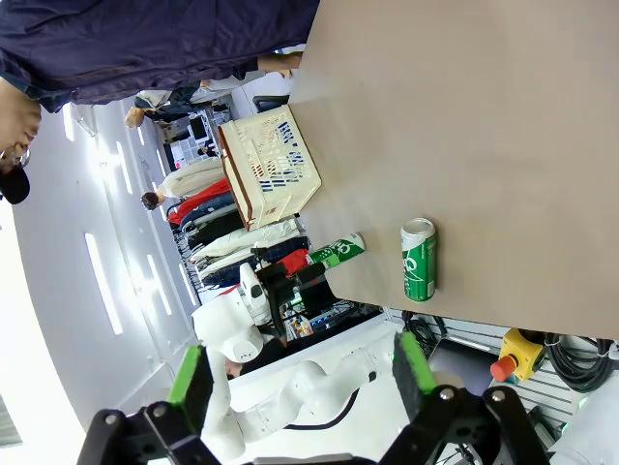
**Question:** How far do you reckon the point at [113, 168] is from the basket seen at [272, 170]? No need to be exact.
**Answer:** 509 cm

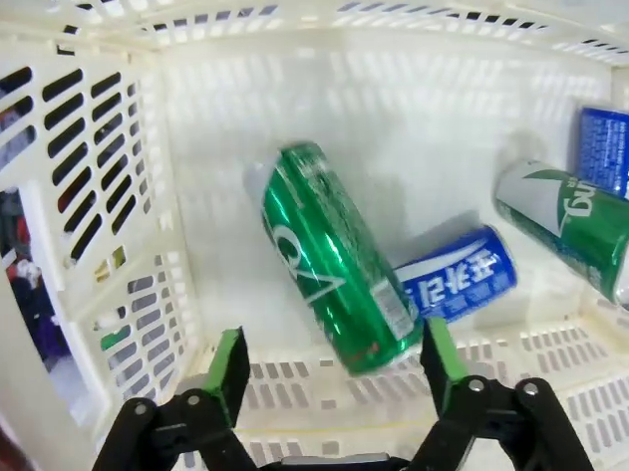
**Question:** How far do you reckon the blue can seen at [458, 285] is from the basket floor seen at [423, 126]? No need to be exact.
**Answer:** 11 cm

